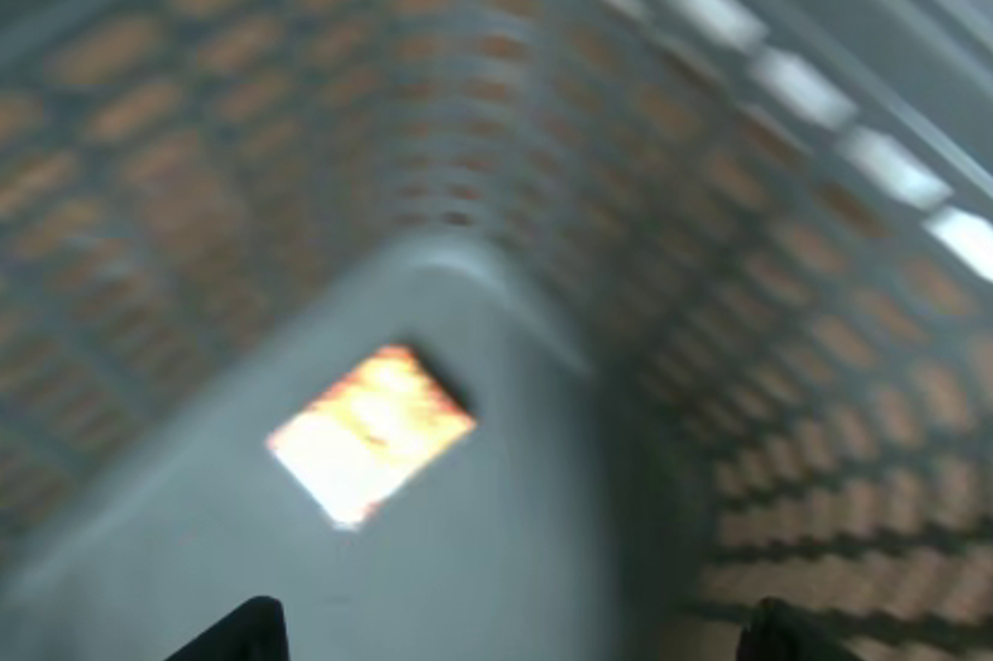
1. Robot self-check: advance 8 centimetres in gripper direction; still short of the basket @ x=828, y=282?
Yes.
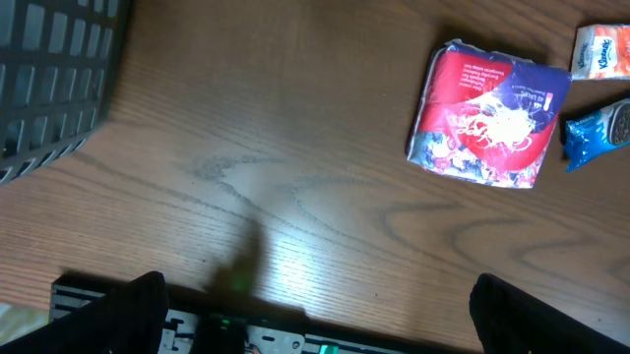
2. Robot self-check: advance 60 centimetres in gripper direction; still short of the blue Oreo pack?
No.
